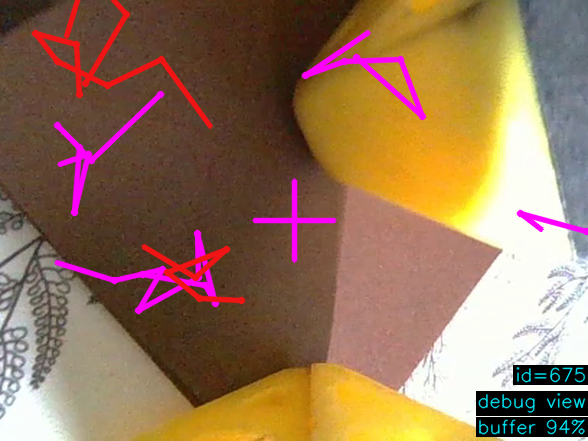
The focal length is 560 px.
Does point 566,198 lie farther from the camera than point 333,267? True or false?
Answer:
false
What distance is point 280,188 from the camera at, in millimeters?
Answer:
about 88 mm
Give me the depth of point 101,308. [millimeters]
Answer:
about 74 mm
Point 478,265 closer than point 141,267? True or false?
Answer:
false
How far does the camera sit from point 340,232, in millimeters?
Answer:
about 96 mm
